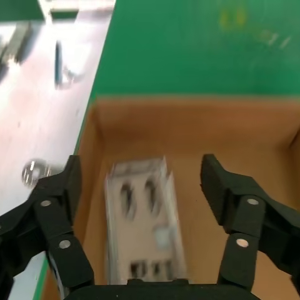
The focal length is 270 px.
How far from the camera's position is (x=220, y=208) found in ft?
0.451

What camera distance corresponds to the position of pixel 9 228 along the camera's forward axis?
3.82 inches

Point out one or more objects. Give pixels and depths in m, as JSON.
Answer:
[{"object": "box", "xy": [231, 124], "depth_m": 0.242}]

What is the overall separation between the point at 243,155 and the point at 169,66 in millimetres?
142

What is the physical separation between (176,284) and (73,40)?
52.9 centimetres

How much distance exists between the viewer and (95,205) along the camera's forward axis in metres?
0.242

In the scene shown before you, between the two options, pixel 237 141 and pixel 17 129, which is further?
pixel 17 129

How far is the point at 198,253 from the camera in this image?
22.0cm

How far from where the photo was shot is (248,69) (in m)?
0.327

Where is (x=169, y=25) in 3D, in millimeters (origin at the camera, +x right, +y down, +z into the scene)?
(25, -171, 378)

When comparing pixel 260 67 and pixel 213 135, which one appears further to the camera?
pixel 260 67

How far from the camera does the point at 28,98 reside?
43.2 centimetres

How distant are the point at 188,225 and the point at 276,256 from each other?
11.8cm

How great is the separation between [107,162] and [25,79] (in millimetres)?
293

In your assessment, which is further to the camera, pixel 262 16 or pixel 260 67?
pixel 262 16

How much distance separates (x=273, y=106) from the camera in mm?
224

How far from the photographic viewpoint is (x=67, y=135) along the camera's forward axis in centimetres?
39.0

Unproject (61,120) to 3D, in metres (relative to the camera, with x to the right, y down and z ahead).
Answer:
(-0.136, -0.045, 0.405)
